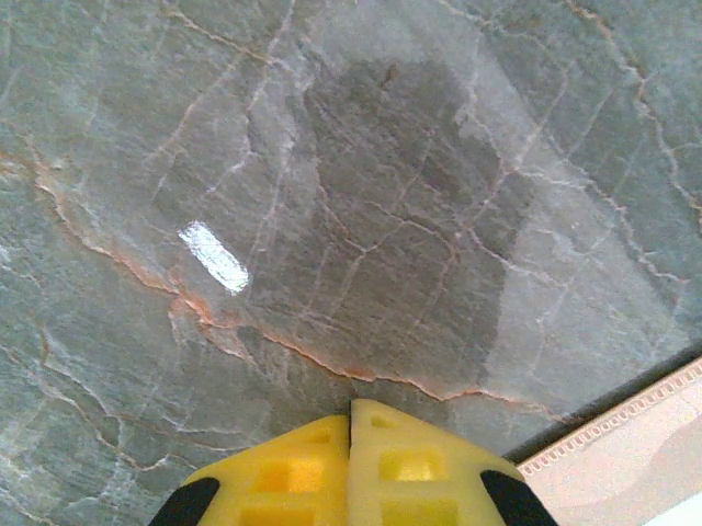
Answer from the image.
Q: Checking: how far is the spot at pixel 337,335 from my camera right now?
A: 3.4 in
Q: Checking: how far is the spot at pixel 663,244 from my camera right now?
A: 3.1 in
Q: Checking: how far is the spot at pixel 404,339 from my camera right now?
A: 3.4 in
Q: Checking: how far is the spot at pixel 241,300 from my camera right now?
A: 3.4 in
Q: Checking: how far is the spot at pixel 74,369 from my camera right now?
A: 3.6 in
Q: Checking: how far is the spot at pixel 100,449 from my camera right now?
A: 3.8 in
